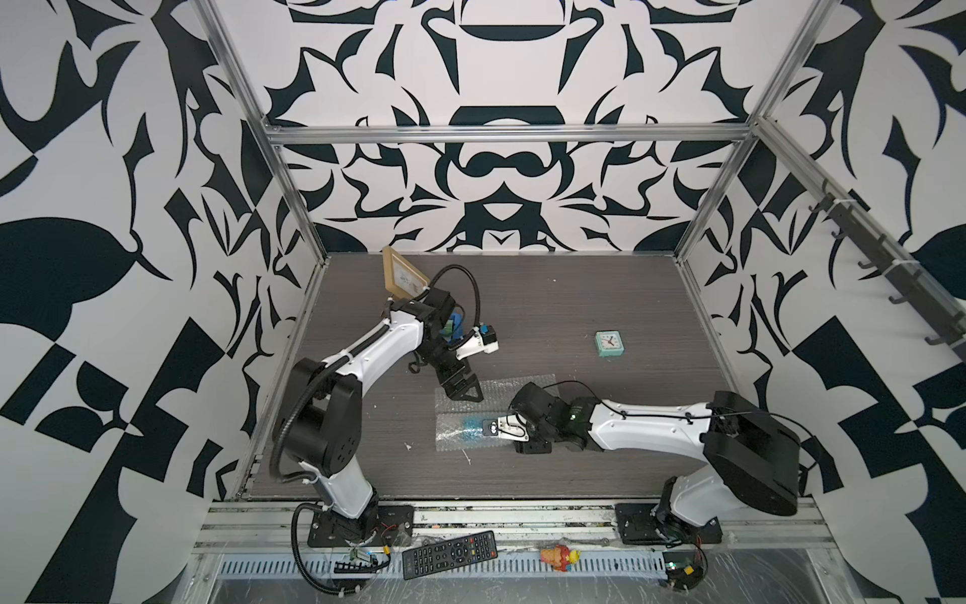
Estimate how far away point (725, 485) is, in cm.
46.5
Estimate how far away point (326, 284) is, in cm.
118.4
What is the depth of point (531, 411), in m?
0.68
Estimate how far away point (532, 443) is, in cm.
76.1
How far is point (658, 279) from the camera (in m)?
1.20
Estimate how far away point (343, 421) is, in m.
0.46
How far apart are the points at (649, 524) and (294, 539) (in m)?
0.68
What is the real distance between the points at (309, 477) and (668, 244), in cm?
120.1
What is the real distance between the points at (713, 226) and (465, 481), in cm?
99.3
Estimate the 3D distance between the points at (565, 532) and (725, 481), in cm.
40.5
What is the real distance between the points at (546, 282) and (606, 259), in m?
0.24
